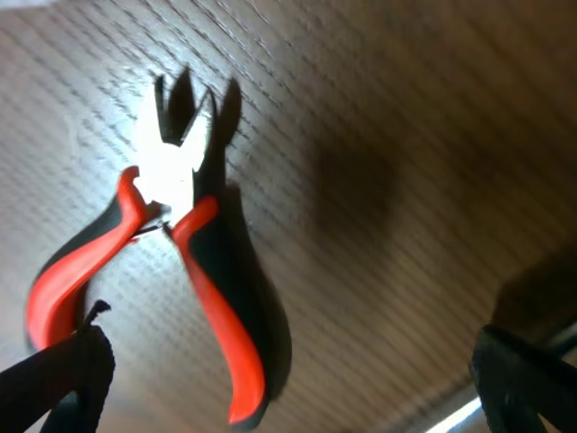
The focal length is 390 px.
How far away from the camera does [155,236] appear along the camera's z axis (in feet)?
0.368

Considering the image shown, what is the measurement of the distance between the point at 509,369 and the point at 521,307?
0.081 ft

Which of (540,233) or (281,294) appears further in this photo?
(281,294)

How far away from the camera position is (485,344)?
0.299 ft

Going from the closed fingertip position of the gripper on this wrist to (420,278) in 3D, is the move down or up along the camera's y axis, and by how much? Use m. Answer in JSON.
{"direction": "up", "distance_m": 0.018}

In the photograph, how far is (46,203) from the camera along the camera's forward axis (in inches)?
4.51

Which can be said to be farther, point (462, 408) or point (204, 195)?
point (462, 408)

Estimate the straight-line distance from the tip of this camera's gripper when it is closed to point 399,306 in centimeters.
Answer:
3.4

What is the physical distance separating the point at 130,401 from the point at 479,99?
0.156 metres

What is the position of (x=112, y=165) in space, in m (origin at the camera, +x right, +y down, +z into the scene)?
(-0.047, -0.014, 0.104)

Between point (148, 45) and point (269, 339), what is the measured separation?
8.6cm

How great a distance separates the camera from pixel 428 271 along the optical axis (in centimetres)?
10.0

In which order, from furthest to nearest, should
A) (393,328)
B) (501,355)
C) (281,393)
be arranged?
(281,393), (393,328), (501,355)

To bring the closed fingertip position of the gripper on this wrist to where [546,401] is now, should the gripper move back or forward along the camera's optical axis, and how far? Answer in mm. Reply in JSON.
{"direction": "back", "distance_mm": 25}

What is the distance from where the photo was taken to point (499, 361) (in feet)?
0.277

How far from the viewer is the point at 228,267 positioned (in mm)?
105

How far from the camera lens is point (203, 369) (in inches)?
5.27

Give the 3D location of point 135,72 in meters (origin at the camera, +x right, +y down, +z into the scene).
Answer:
(-0.036, -0.034, 0.091)

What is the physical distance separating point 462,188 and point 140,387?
131 millimetres

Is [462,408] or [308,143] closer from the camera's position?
[308,143]

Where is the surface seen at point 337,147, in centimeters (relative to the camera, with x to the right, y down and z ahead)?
(1.1, -1.6, 9.0)

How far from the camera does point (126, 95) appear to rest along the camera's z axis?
0.095 m

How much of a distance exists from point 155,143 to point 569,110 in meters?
0.088

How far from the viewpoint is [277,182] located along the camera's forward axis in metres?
0.097

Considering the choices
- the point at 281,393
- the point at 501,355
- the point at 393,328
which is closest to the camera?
the point at 501,355

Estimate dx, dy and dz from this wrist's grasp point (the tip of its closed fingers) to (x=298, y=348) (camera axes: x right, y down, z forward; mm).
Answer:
(3, 6, 26)

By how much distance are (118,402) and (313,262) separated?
4.16 inches
